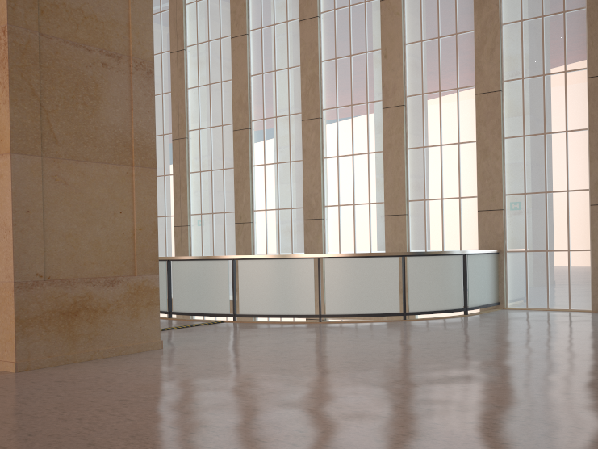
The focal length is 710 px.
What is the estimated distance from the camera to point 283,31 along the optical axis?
26.1 metres

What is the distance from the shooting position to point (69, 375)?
11.3 metres

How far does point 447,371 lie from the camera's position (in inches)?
416

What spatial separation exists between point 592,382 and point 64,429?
21.9ft

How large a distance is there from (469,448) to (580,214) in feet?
48.3

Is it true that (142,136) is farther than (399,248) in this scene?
No

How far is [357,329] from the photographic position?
16.4 m

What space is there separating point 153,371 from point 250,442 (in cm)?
475

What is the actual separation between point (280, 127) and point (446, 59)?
6.80m

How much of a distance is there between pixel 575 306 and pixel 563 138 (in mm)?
4743

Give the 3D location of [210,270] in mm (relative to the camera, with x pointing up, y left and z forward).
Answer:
(-1263, 2395, 19485)

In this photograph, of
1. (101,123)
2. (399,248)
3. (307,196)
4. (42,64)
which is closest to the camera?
(42,64)

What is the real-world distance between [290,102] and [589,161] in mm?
10894

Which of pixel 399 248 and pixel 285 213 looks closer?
pixel 399 248

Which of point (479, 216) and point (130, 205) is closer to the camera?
point (130, 205)

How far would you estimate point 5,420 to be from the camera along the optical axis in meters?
8.27

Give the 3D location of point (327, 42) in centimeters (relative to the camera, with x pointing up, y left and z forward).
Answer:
(628, -99, 2497)

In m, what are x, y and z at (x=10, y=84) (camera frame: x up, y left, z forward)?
(2.24, 4.61, 11.88)

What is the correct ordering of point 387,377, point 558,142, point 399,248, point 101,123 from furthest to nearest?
point 399,248
point 558,142
point 101,123
point 387,377

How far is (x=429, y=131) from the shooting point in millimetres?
22467

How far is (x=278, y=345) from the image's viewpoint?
14098 millimetres

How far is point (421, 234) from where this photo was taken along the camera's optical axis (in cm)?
2257

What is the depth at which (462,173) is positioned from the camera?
21.7 meters
